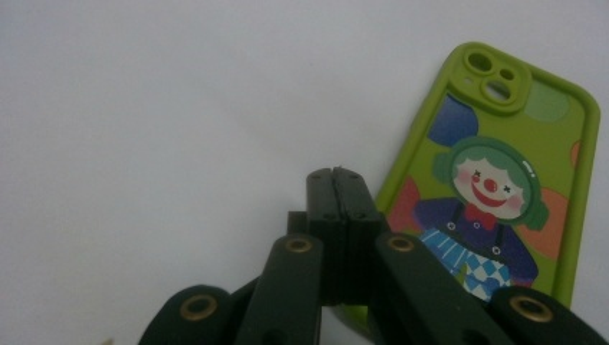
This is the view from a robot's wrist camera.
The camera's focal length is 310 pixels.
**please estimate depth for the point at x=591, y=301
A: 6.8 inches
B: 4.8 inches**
B

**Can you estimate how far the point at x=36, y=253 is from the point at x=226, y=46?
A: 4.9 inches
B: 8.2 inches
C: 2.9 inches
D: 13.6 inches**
A

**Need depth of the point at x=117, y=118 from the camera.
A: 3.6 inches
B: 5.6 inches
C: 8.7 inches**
B

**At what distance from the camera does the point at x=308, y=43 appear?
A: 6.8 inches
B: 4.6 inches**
A

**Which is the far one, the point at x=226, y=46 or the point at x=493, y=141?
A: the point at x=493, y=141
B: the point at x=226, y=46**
B

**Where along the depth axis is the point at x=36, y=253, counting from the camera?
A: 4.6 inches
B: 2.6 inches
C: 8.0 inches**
A

